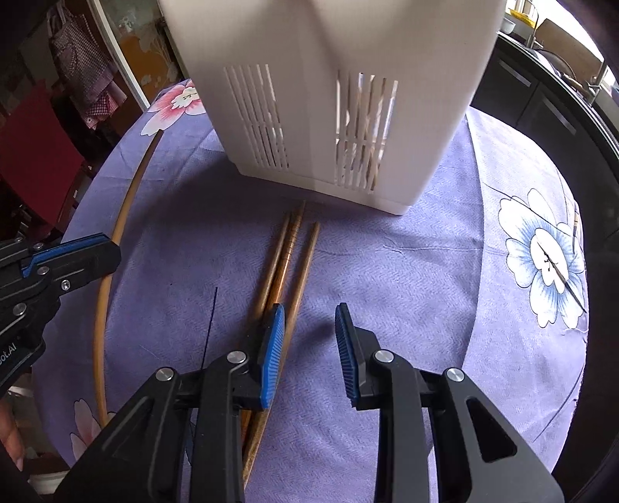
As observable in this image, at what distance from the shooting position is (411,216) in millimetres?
152

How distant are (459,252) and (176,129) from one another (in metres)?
0.299

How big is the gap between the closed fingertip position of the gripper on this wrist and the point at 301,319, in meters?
0.005

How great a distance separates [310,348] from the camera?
0.412 feet

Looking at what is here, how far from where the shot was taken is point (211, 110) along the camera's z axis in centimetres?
11.2

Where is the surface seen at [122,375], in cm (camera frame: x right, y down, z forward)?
(-13.8, 9.0, 12.0)

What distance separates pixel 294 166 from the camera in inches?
5.50

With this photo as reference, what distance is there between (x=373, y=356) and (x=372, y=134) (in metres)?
0.093

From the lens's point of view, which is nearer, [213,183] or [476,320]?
[476,320]

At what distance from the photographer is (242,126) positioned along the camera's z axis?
119 mm

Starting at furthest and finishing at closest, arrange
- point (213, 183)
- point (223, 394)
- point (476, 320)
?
1. point (213, 183)
2. point (476, 320)
3. point (223, 394)

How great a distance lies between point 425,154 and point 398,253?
0.220ft

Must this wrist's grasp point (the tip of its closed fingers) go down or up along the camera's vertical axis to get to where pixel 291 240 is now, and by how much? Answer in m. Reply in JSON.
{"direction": "up", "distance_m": 0.046}

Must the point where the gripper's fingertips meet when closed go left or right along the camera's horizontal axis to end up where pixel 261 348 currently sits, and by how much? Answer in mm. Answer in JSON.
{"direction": "left", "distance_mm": 19}

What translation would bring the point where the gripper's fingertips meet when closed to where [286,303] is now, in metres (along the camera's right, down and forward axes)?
(-0.013, -0.009, 0.006)

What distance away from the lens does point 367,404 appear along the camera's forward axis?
0.066 meters

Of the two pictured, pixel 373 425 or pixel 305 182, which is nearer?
pixel 373 425

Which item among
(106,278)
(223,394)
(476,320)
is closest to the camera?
(223,394)

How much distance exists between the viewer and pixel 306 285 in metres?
0.139

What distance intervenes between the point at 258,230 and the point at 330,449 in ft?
0.476

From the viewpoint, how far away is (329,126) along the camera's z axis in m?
0.101

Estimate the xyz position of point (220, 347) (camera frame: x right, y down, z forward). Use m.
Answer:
(-0.052, 0.055, 0.128)

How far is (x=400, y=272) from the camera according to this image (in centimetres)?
13.9

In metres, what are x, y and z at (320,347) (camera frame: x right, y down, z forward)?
(0.007, 0.051, 0.126)

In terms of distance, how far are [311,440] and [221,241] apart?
13.8 cm

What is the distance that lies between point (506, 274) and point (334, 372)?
14.2cm

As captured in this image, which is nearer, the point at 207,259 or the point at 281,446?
the point at 281,446
